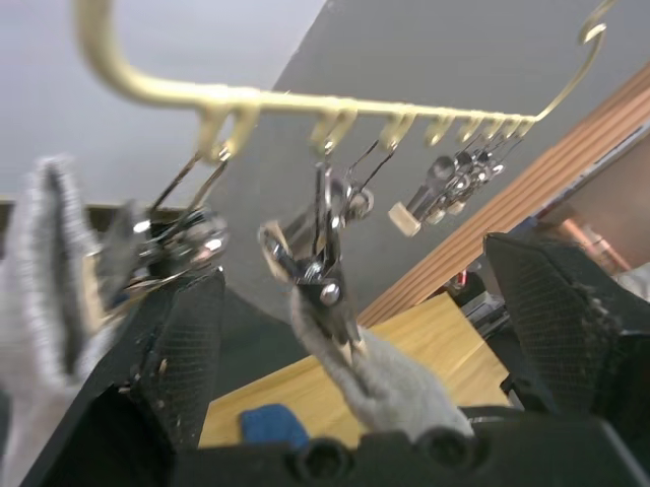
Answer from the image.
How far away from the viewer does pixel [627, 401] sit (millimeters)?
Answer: The depth is 64 millimeters.
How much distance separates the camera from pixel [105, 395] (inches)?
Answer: 2.5 inches from the camera.
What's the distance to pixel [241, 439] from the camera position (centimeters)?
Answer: Somewhere near 29.5 centimeters.
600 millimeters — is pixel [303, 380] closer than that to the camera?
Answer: yes
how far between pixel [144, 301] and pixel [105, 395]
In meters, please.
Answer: Roughly 0.024 meters in a straight line.
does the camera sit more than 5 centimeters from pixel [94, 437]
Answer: yes
